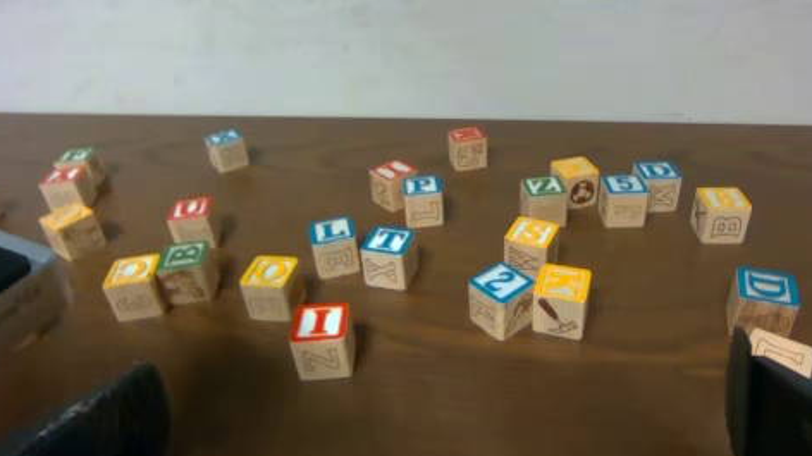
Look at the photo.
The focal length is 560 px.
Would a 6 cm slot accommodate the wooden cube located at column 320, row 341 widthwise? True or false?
true
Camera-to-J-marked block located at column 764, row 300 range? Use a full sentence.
The camera is 31.6 cm from the J-marked block located at column 764, row 300.
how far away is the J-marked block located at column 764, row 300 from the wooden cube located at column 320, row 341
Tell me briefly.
Close to 25.0 cm.
